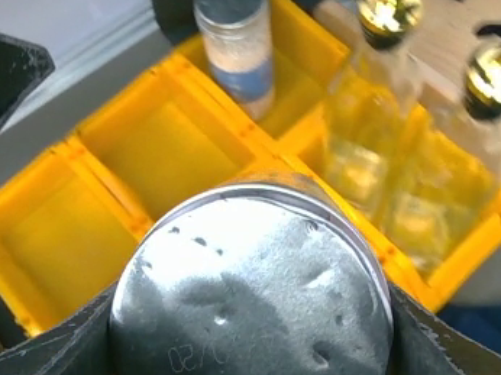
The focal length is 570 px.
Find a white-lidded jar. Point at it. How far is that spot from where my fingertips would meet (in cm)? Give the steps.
Where the fingertips would meet: at (257, 293), depth ≈ 14.9 cm
White-lidded jar: at (232, 5), depth ≈ 44.0 cm
Ahead = object depth - fingertip depth = 44.0 - 14.9 = 29.1 cm
Right of the fingertips ≈ -2.7 cm
Down from the fingertips ≈ -18.4 cm
Total distance = √(ahead² + right² + down²) = √(29.1² + (-2.7)² + (-18.4)²) = 34.5 cm
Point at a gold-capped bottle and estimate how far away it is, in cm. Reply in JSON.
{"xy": [453, 171], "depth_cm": 34.7}
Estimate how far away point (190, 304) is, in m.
0.11
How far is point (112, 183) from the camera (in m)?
0.48
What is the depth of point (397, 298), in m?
0.13
